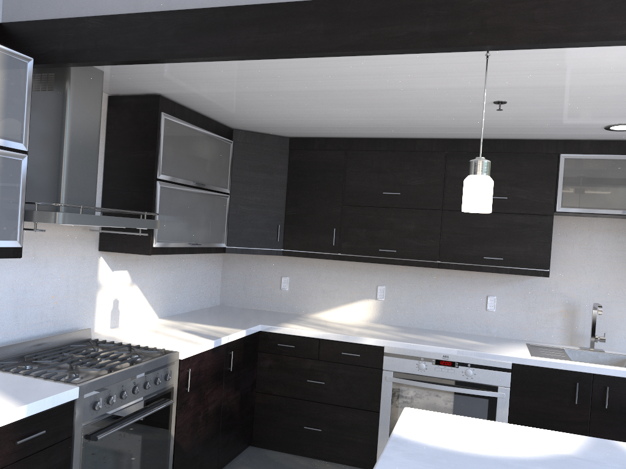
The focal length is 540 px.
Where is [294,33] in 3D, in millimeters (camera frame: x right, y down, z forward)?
(-66, -764, 1980)

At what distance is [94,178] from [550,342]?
10.5 ft

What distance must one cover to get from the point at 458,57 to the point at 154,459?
2323 mm

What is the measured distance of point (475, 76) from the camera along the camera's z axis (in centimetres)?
236

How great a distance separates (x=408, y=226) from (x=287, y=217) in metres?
0.92

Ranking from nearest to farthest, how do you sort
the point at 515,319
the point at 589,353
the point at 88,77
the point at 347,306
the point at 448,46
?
the point at 448,46 → the point at 88,77 → the point at 589,353 → the point at 515,319 → the point at 347,306

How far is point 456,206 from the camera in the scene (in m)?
3.76

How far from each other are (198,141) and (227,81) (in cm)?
83

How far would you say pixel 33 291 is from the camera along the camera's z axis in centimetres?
274

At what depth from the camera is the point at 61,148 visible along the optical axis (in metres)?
2.48

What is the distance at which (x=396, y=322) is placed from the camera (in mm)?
4211

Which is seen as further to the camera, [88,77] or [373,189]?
[373,189]

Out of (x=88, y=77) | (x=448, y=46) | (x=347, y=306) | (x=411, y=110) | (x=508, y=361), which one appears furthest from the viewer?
(x=347, y=306)

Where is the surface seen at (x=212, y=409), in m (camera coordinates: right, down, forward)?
(-0.60, 1.00, 3.24)

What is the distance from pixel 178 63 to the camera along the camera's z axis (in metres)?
2.48

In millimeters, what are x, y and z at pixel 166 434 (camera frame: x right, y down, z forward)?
(-747, 979, 2765)

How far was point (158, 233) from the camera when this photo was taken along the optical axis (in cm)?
312

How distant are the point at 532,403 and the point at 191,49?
2764 millimetres

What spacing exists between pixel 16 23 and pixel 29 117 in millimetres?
512

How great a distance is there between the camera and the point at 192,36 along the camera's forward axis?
211 centimetres

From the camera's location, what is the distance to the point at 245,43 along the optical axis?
2.04 metres

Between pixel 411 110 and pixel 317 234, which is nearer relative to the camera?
pixel 411 110

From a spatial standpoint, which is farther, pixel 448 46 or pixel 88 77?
pixel 88 77
